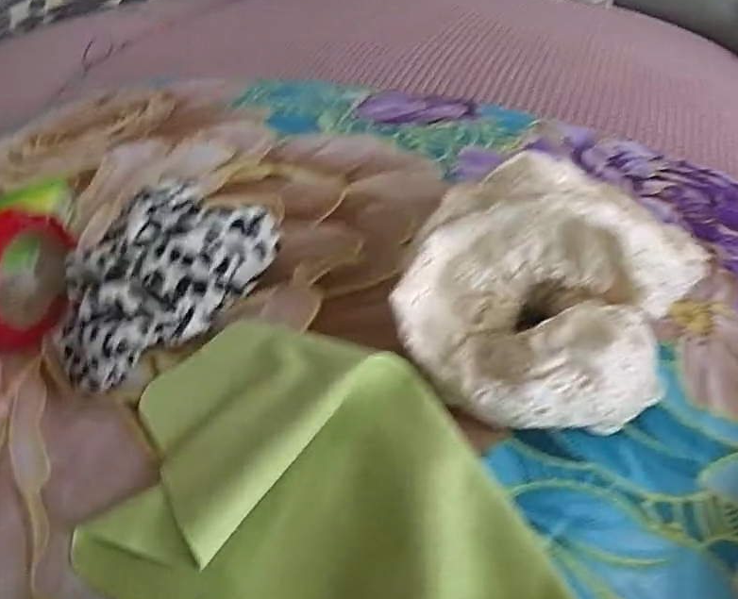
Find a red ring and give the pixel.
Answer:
(9, 279)

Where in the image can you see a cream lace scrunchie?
[533,307]

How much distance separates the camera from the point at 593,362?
14.5 cm

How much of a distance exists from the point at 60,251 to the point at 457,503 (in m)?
0.182

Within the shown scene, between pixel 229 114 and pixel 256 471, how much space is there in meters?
0.266

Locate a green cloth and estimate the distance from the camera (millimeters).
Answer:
(335, 539), 129 millimeters

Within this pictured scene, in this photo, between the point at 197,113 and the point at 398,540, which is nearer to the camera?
the point at 398,540

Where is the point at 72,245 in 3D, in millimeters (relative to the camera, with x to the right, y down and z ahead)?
(-121, -29, 218)

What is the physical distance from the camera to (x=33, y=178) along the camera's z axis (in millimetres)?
306

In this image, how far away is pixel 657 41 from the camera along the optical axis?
20.81 inches

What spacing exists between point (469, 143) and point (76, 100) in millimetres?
337

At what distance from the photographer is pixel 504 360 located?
0.156 meters

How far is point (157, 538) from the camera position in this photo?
13.5cm

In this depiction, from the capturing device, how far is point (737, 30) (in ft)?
2.212

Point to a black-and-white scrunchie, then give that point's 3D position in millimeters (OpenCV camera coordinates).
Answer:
(170, 284), at (-62, -7, 175)

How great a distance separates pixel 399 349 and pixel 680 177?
20.2 cm

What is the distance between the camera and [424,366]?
16.1cm

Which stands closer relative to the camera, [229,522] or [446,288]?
[229,522]

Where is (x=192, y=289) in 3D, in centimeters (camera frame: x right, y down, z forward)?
(-5.6, -0.5, 17.9)

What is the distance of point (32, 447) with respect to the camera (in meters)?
0.165

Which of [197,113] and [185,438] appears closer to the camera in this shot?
[185,438]
